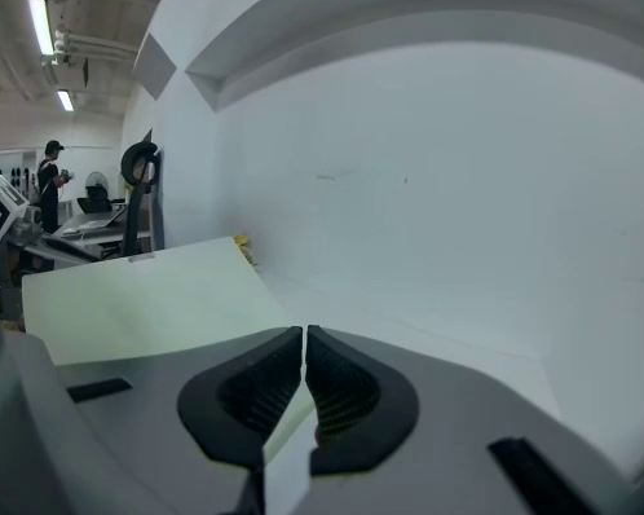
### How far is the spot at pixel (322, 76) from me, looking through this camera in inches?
14.2 in

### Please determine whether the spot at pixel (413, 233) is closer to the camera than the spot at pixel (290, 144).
Yes

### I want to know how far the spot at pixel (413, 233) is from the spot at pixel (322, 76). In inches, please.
16.9 in

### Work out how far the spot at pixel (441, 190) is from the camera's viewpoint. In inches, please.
12.0 in

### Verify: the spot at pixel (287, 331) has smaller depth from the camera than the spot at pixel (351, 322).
Yes

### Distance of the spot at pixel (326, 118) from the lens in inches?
15.3 in

